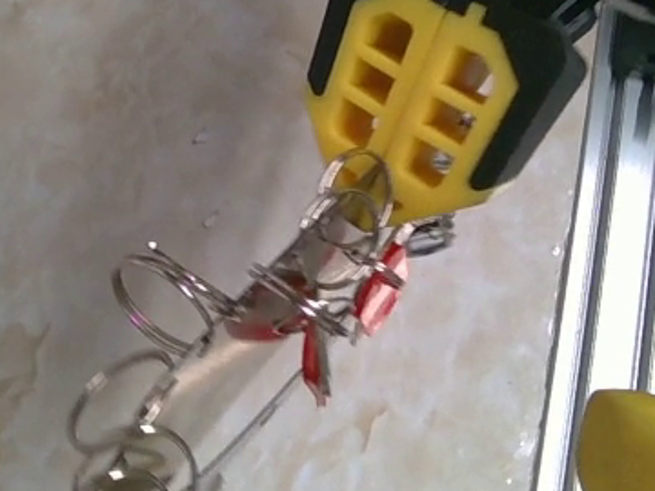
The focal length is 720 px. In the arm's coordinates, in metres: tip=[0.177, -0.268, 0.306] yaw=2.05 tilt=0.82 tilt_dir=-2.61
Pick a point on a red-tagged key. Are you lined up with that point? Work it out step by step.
Red-tagged key: pixel (375, 299)
Going straight down, the gripper lands at: (309, 431)
Error right in the image ≈ 0.019 m
Error up in the image ≈ 0.031 m
Image right, in the arm's axes = (cos(yaw), sin(yaw)) = (cos(2.05), sin(2.05)) = (-0.461, 0.887)
Image up, in the arm's axes = (-sin(yaw), cos(yaw)) = (-0.887, -0.461)
Move = error right × image right + error up × image up = 0.019 × (-0.461, 0.887) + 0.031 × (-0.887, -0.461) = (-0.036, 0.003) m
Goal = tip + move = (0.177, -0.268) + (-0.036, 0.003) = (0.141, -0.265) m
Length of the move = √((-0.036)² + 0.003²) = 0.036 m
Lined up (within 0.02 m)? 0.036 ≥ 0.02, so no
